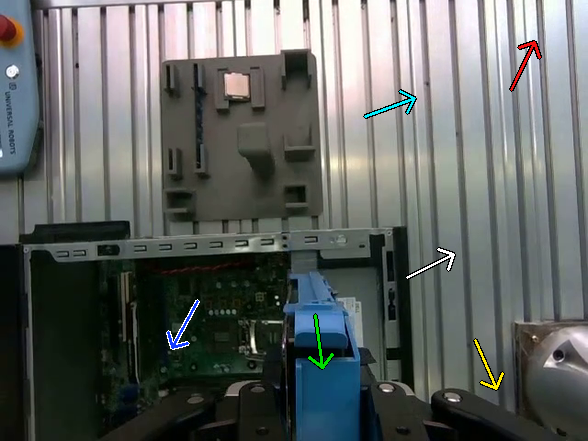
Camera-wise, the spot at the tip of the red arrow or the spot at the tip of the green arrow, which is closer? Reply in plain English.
Going with the spot at the tip of the green arrow.
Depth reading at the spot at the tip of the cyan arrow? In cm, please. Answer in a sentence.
The camera is 49.5 centimeters from the spot at the tip of the cyan arrow.
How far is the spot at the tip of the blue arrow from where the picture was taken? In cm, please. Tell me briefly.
Close to 46.6 centimeters.
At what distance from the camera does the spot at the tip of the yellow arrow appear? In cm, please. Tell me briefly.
48.2 centimeters.
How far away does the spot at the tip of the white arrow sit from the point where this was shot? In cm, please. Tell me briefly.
About 48.7 centimeters from the camera.
